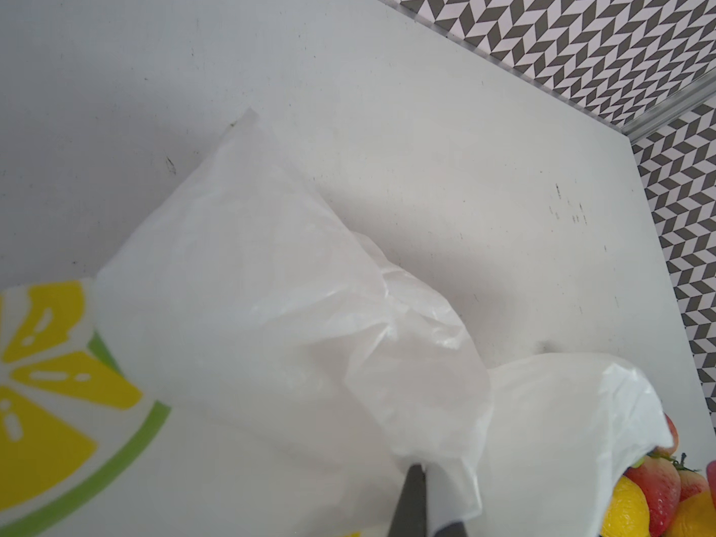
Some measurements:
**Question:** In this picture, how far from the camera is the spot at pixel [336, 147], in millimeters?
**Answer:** 292 mm.

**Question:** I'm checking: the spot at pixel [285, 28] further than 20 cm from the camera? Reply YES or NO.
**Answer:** YES.

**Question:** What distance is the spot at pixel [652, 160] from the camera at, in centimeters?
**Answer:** 63.9 cm.

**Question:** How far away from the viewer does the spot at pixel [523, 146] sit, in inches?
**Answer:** 17.4 in.

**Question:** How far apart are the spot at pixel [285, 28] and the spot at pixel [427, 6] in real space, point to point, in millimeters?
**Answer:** 205 mm.

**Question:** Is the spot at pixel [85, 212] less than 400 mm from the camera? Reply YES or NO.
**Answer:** YES.

